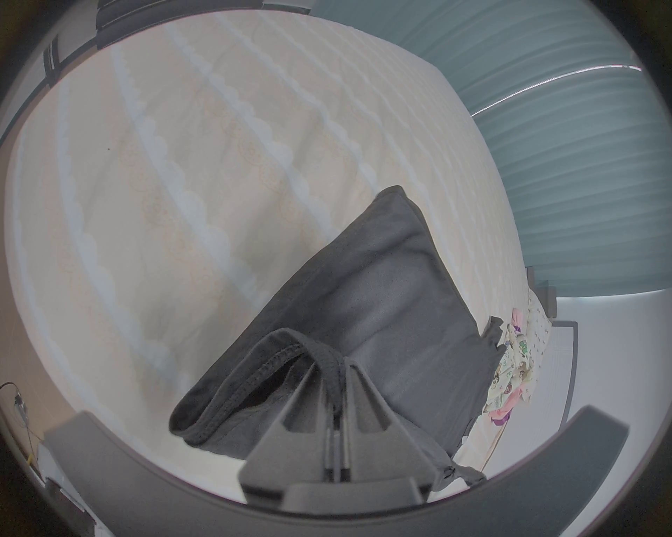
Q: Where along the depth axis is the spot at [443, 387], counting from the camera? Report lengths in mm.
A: 218mm
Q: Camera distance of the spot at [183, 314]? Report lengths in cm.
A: 9.0cm
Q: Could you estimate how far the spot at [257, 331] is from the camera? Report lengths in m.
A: 0.111m
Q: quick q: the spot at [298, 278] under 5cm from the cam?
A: no
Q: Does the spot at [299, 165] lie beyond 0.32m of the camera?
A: no
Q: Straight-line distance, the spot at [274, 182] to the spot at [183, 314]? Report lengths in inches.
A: 4.4in
